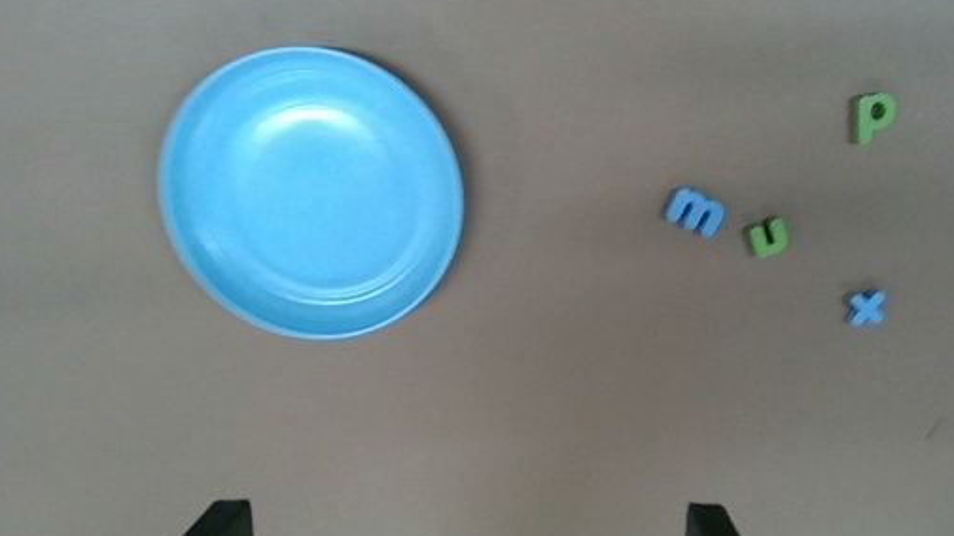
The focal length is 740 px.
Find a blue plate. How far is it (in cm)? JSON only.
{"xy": [313, 184], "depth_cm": 50.3}
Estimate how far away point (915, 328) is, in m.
0.55
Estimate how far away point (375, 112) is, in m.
0.49
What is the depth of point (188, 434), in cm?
57.3
